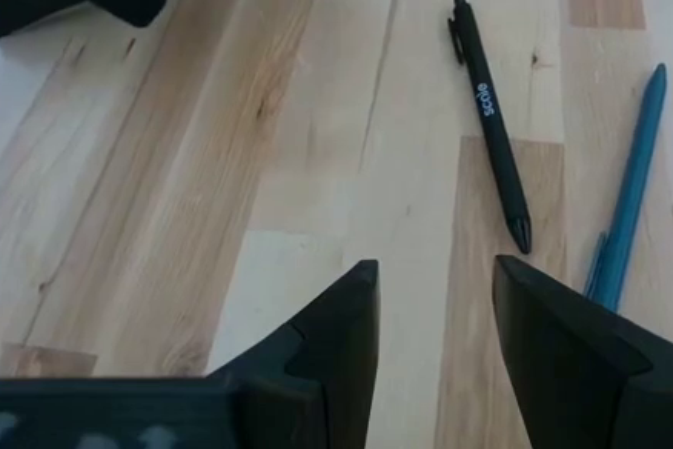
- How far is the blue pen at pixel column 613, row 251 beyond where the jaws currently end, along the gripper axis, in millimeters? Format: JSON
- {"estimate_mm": 79}
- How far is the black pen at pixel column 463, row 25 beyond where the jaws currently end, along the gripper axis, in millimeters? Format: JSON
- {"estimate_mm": 173}
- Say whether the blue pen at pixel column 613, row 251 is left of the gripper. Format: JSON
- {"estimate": false}
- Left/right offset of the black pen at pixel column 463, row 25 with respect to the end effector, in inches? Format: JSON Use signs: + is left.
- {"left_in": -1.1}
